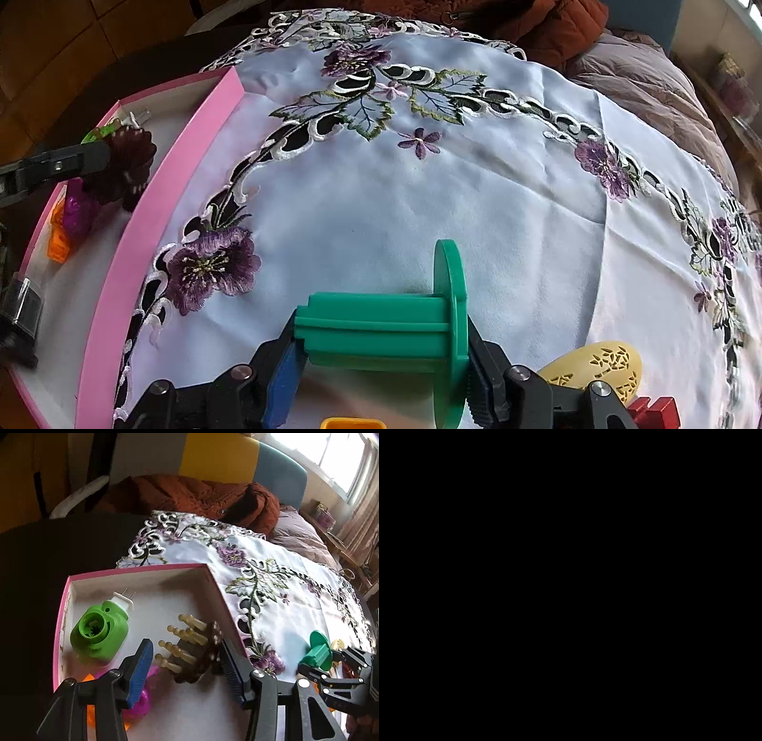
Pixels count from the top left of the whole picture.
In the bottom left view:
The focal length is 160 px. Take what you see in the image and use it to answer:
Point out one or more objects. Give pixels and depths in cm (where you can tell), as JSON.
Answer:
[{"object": "orange block", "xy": [89, 679]}, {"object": "brown jacket", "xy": [189, 494], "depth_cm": 55.9}, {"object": "pink box", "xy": [137, 569], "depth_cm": 19.2}, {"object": "brown peg brush", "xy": [197, 652], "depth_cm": 12.2}, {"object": "magenta toy", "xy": [142, 698]}]

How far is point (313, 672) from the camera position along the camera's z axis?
0.146 m

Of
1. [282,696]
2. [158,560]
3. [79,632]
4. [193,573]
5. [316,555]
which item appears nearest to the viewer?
[282,696]

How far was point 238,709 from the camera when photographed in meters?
0.130

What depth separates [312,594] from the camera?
29.8 centimetres

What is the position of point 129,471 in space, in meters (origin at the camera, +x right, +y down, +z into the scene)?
(-0.301, -0.612, 0.641)

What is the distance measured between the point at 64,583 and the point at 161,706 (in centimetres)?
21.1

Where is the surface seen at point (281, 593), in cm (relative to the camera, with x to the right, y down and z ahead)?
(17.0, 0.9, 26.4)

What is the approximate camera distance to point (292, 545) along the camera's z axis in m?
0.511

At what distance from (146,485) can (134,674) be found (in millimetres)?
661

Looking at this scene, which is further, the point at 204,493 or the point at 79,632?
the point at 204,493

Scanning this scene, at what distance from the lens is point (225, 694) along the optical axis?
0.139 m

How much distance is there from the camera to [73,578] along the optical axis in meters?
0.166

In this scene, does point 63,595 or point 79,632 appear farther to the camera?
point 63,595

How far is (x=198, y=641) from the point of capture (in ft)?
0.406

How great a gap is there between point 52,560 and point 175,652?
27.1 centimetres

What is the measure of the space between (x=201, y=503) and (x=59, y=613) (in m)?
0.558

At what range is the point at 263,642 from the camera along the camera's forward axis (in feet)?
0.621
